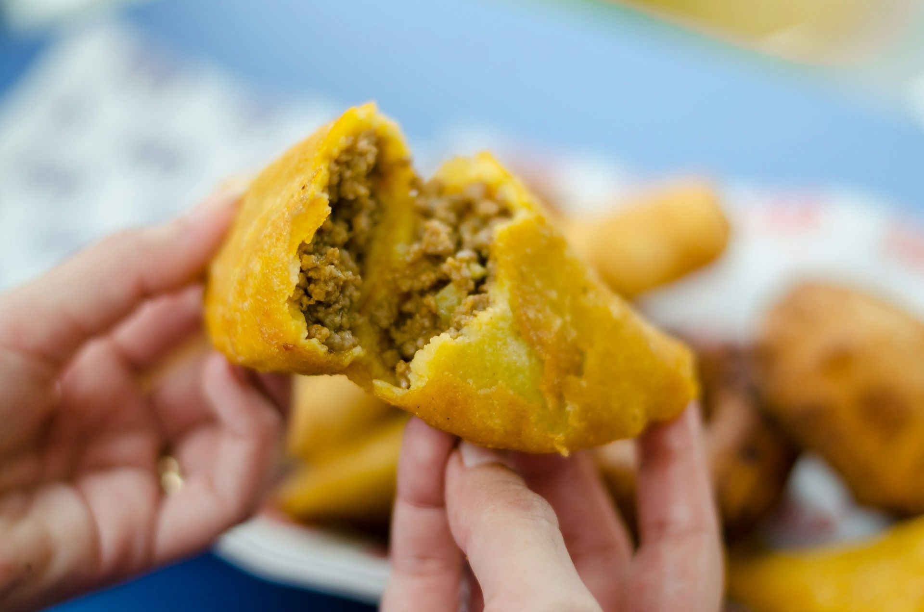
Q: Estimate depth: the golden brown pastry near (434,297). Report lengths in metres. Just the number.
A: 0.235
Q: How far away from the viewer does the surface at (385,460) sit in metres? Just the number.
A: 0.312
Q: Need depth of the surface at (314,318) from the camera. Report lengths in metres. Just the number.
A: 0.225
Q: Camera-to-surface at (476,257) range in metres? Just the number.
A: 0.234
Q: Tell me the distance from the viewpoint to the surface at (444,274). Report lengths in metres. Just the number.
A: 0.234
